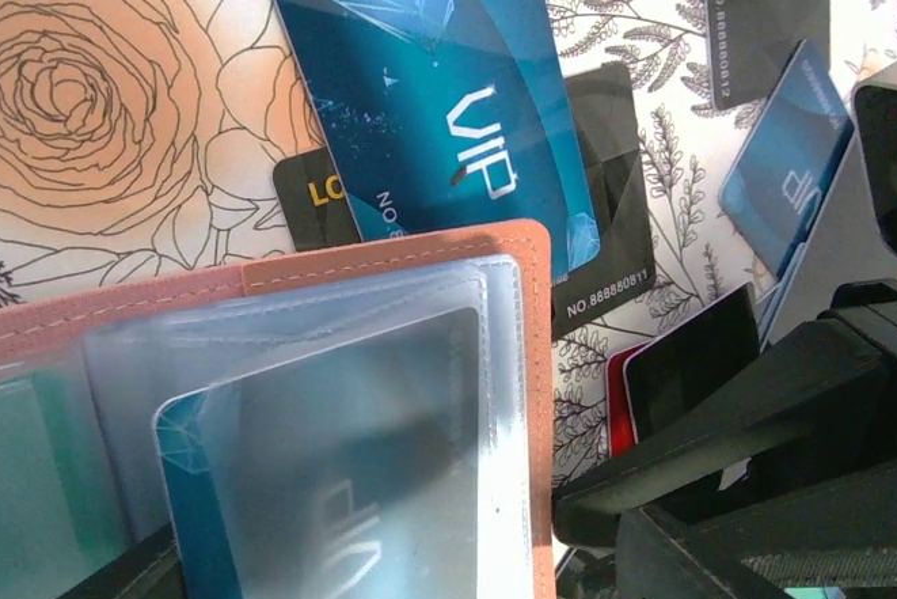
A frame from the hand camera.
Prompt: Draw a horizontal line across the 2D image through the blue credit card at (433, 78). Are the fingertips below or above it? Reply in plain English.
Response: The fingertips appear below the blue credit card at (433, 78) in the 2D image.

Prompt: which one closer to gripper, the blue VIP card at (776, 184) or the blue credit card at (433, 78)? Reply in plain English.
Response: The blue credit card is nearest.

